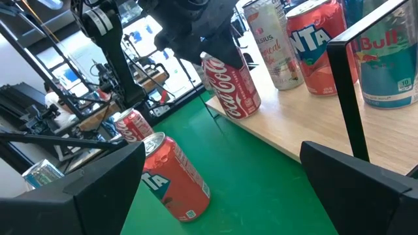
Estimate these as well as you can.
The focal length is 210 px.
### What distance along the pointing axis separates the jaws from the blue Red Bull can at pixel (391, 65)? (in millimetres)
I'd say 109 millimetres.

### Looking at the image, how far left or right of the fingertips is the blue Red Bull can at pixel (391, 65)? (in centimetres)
16.6 centimetres right, roughly.

